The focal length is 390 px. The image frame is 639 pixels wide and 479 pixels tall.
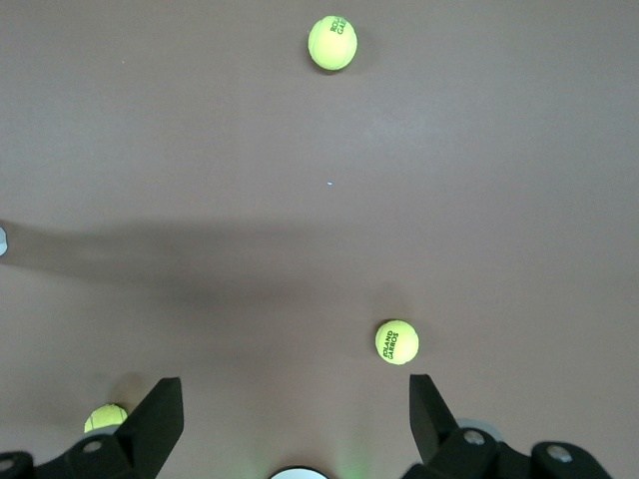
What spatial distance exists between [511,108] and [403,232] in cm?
24.8

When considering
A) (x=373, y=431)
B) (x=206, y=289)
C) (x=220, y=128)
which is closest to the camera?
(x=220, y=128)

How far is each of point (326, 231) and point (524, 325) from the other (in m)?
0.369

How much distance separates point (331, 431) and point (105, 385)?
41.4cm

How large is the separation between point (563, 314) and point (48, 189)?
874 mm

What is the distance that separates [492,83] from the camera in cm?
57.7

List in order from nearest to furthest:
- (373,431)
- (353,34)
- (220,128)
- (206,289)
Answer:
(353,34), (220,128), (206,289), (373,431)

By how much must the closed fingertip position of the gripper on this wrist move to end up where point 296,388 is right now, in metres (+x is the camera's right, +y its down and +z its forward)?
(-0.035, 0.200, 0.513)

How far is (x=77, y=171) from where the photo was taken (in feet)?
2.023

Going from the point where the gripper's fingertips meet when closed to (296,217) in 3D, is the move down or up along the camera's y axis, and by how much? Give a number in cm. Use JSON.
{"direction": "up", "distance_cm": 9.8}

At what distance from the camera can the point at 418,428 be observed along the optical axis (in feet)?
0.475

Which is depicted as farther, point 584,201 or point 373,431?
point 373,431

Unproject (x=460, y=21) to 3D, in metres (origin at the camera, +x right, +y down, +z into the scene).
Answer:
(0.204, -0.323, 0.563)

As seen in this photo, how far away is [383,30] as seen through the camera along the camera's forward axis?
568 millimetres

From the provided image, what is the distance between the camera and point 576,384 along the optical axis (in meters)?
0.662

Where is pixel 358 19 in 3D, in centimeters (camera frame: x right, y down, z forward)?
(5.5, -32.7, 56.6)

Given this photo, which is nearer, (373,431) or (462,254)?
(462,254)

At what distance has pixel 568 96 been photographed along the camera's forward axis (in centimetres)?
57.8

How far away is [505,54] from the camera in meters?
0.570

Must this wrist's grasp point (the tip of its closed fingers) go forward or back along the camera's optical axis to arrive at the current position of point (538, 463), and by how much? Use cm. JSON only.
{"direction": "back", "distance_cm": 6.8}

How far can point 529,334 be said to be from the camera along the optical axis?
0.648m

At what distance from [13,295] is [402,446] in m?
0.731

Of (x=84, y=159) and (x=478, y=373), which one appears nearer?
(x=84, y=159)

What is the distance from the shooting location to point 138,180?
61.7cm

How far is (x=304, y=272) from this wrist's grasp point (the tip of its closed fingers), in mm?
475

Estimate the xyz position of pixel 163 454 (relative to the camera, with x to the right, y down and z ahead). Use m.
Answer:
(-0.054, 0.073, 0.130)

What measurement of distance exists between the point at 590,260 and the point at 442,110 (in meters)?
0.345
